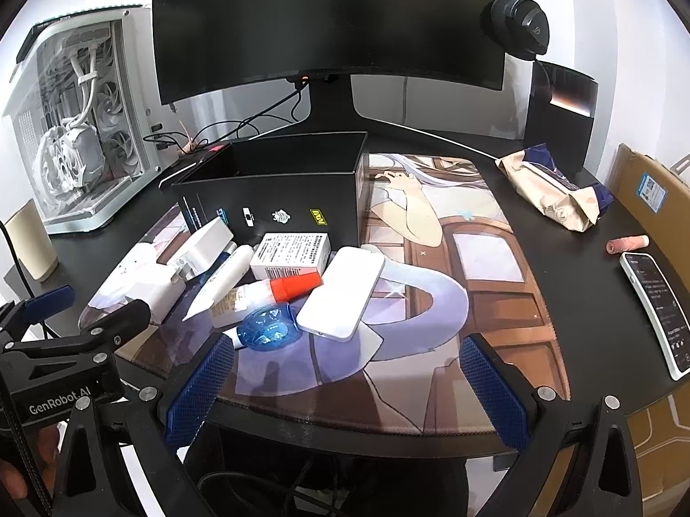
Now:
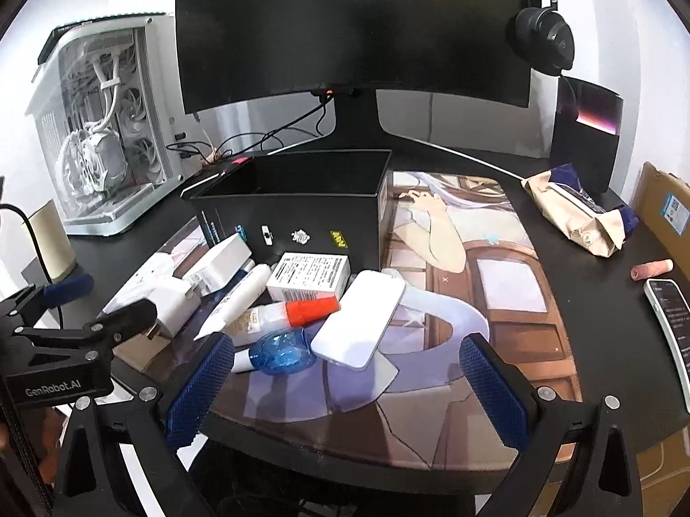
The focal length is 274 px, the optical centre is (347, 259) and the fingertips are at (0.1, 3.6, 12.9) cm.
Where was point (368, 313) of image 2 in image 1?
[350, 286]
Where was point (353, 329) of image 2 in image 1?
[337, 302]
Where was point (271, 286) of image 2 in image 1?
[255, 265]
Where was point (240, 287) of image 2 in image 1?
[225, 269]
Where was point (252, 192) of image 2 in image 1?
[232, 175]
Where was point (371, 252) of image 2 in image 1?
[351, 229]
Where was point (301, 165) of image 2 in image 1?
[279, 148]
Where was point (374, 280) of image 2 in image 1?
[354, 255]
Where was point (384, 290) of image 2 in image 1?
[364, 264]
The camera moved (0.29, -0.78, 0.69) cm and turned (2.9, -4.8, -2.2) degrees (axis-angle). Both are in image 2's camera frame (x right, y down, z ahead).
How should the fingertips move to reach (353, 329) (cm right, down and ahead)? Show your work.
Match in image 1: (337, 302)
Lens distortion: too large to triangulate
Depth ≈ 17.8 cm
Right of the camera ≈ 0.4 cm
Down from the camera ≈ 4.7 cm
From the fingertips = (right, down, depth) − fingertips = (0.4, 4.7, 17.8) − (0.1, 3.6, 12.9) = (0.3, 1.1, 4.9) cm
Would closing now pinch that exact spot? no
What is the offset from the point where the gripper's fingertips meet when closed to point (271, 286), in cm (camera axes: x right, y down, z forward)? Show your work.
Match in image 1: (255, 265)
Lens distortion: too large to triangulate
Depth ≈ 20.3 cm
Right of the camera ≈ -5.8 cm
Down from the camera ≈ 2.1 cm
From the fingertips = (right, down, depth) − fingertips = (-5.8, 2.1, 20.3) − (0.1, 3.6, 12.9) = (-5.9, -1.5, 7.4) cm
Would closing now pinch that exact spot? no
